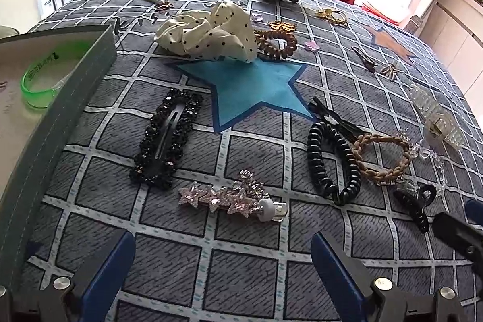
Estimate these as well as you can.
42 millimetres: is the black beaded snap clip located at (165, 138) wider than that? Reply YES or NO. NO.
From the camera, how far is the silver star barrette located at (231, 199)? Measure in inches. Approx. 5.4 inches.
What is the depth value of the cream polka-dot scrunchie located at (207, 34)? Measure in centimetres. Approx. 17.6 centimetres.
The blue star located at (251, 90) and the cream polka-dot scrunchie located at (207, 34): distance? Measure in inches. Approx. 2.3 inches.
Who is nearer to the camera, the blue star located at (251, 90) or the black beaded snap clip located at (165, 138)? The black beaded snap clip.
